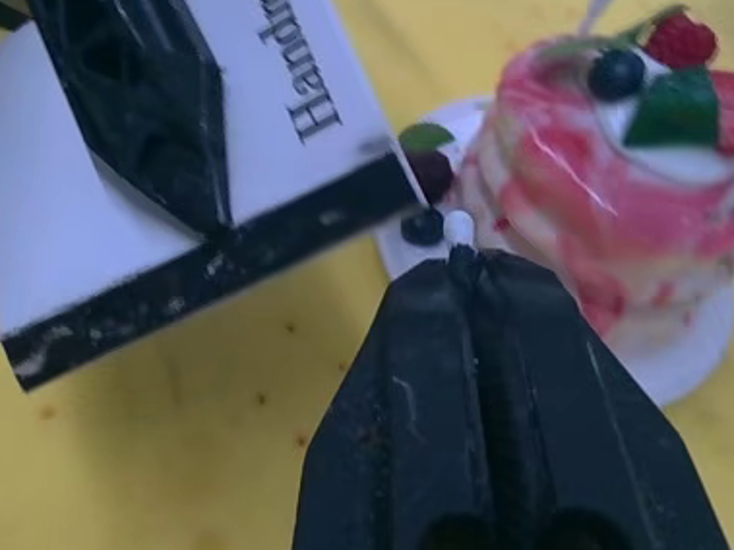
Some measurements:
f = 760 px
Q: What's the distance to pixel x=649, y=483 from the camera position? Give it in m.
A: Approximately 0.063 m.
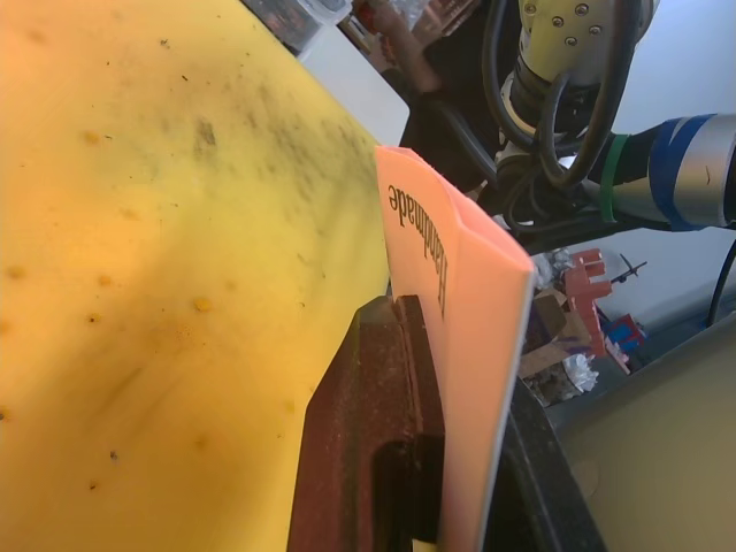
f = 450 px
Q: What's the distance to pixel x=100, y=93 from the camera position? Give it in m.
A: Approximately 0.193 m.
